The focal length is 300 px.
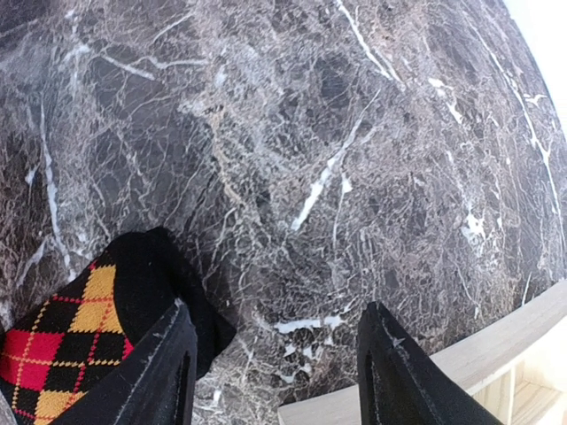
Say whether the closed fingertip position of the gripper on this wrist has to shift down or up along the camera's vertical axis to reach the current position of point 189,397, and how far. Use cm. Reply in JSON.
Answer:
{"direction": "down", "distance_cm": 1.9}

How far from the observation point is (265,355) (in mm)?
153

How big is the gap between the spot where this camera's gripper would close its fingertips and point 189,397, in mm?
33

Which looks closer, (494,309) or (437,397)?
(437,397)

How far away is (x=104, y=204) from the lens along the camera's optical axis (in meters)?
0.146

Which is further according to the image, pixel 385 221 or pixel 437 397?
pixel 385 221

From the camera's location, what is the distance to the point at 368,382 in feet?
0.225

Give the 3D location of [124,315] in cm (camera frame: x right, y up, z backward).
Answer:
(-7.3, -5.0, -12.9)

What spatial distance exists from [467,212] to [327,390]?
6.18 inches

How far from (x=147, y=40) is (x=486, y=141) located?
27.1cm

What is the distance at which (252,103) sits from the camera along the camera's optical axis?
170 millimetres

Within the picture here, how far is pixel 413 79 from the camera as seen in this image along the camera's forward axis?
20.0 cm

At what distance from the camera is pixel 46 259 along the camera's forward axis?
0.134m

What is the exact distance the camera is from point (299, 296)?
161 millimetres

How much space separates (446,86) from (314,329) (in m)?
0.212

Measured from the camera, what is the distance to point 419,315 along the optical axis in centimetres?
17.5

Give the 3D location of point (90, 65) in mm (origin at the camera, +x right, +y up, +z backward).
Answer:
(-116, 93, -152)

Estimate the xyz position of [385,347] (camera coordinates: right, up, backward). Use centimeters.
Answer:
(2.4, -2.9, -5.9)

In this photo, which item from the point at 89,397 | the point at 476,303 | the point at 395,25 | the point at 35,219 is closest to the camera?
the point at 89,397

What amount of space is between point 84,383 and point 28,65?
20.2 cm

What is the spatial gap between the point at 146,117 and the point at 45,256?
98 millimetres

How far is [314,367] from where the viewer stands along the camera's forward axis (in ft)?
0.515

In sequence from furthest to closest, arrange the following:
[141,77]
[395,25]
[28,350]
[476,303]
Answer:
[395,25] > [476,303] > [141,77] > [28,350]

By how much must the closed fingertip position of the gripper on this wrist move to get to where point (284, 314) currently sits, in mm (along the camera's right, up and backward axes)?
(4, -25, -77)

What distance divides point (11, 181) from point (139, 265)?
10.2cm

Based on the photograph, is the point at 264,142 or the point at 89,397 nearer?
the point at 89,397

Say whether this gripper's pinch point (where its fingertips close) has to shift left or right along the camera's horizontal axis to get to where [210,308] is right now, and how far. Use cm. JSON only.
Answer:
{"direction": "left", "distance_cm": 3.4}
